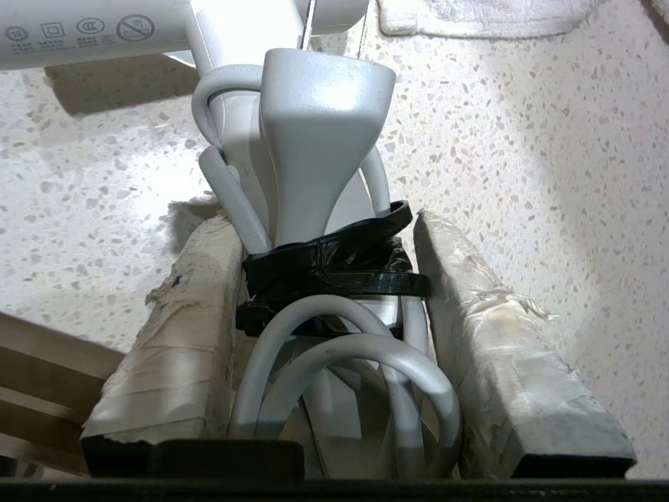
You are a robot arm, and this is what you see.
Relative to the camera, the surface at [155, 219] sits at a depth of 20.5 cm.
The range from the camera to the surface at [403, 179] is 23.6 cm.
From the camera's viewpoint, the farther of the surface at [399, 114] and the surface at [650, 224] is the surface at [650, 224].
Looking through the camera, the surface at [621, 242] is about 28.6 cm away.
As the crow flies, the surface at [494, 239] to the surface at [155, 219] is 18.7 cm.
